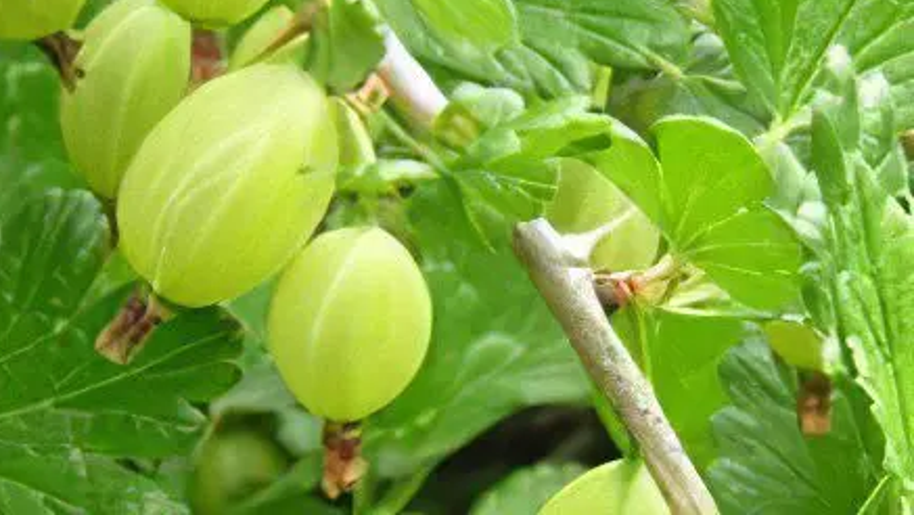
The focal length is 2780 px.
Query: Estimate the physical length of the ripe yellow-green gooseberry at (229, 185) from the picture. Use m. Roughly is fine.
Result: about 0.02 m
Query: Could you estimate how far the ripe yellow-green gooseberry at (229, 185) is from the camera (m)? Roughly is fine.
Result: about 0.24 m
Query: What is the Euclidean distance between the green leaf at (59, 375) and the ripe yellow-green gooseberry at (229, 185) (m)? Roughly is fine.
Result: about 0.04 m
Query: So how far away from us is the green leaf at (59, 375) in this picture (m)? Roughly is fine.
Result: about 0.27 m
